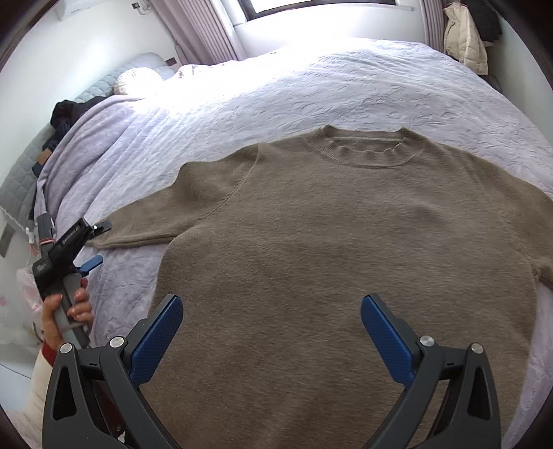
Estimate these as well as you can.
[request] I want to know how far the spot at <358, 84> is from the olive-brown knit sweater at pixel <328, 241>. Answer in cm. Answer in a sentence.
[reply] Going straight from the spot at <358, 84> to the olive-brown knit sweater at pixel <328, 241> covers 41.3cm.
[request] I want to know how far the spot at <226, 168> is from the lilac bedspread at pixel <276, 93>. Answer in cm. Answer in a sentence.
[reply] Going straight from the spot at <226, 168> to the lilac bedspread at pixel <276, 93> covers 31.5cm.
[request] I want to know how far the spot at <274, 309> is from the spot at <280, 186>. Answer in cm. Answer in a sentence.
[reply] Going straight from the spot at <274, 309> to the spot at <280, 186> covers 15.0cm.
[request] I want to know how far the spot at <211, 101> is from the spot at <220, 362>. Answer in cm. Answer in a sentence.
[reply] Going straight from the spot at <211, 101> to the spot at <220, 362> covers 78.5cm.
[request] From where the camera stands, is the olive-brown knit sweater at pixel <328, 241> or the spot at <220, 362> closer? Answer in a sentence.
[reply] Between the olive-brown knit sweater at pixel <328, 241> and the spot at <220, 362>, the lens is nearest to the spot at <220, 362>.
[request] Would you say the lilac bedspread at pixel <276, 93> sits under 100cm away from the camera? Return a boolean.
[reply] True
